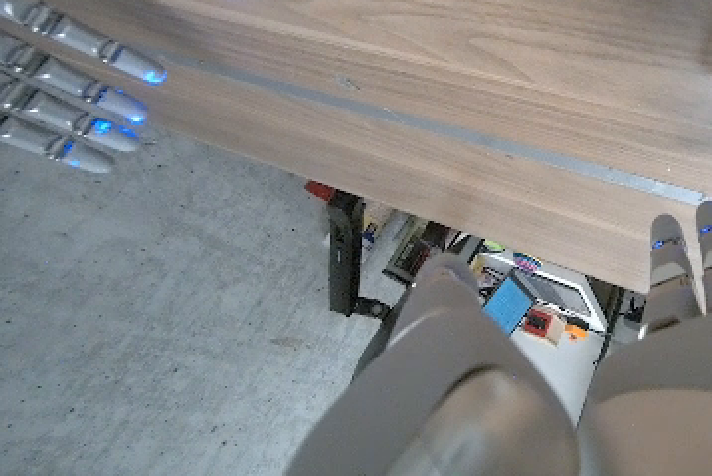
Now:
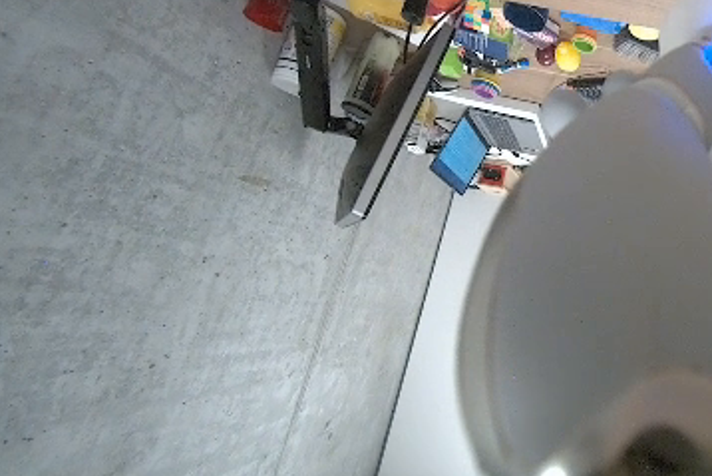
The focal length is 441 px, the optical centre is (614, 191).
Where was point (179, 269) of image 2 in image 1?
[183, 443]
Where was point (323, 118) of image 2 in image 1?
[348, 302]
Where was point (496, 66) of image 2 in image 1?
hidden
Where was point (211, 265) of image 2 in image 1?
[219, 435]
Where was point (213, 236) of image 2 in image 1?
[229, 403]
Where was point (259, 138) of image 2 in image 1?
[300, 299]
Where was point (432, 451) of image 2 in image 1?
out of view
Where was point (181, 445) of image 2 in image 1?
out of view
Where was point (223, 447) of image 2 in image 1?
out of view
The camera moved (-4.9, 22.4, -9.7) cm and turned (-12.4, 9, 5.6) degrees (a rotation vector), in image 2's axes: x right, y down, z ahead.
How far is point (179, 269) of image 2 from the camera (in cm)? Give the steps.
Match in image 1: (183, 443)
Lens distortion: small, but non-square pixels can throw off triangulation
Estimated depth ≈ 96.0 cm
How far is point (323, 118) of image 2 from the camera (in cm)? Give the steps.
Match in image 1: (348, 302)
Lens distortion: small, but non-square pixels can throw off triangulation
Estimated depth ≈ 93.9 cm
